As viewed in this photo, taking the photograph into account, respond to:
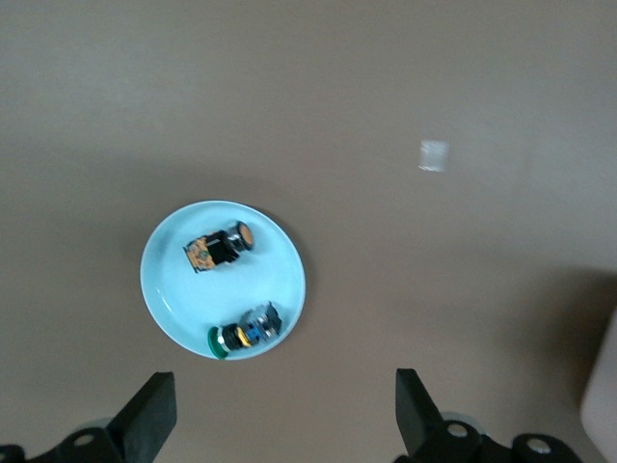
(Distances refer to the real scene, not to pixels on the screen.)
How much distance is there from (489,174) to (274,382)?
0.343m

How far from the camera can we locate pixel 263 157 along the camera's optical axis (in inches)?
15.79

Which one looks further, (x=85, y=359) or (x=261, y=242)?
(x=85, y=359)

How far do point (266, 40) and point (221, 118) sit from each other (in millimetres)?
91

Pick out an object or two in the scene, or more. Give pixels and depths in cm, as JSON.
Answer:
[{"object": "pale blue plate", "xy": [172, 289], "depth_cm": 43.6}, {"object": "green-capped switch", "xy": [245, 334], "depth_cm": 40.5}, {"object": "orange switch", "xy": [218, 247], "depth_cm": 39.2}]

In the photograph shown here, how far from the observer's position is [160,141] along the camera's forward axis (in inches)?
15.92

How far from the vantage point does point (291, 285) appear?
424 mm

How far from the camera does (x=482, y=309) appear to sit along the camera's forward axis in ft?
1.379

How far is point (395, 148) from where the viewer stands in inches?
15.37

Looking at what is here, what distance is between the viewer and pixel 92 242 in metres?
0.433

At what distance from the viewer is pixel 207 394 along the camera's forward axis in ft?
1.524

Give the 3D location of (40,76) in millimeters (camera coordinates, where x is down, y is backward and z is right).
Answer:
(-171, -398, -292)

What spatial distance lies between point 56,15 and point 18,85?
0.279 ft

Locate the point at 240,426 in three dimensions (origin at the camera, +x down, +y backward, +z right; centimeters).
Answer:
(24.2, -47.1, -9.0)

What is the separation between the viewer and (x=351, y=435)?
0.463 meters

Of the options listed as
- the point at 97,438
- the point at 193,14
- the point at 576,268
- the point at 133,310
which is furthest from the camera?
the point at 133,310

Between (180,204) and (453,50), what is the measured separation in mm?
328

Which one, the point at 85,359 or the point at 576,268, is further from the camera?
the point at 85,359
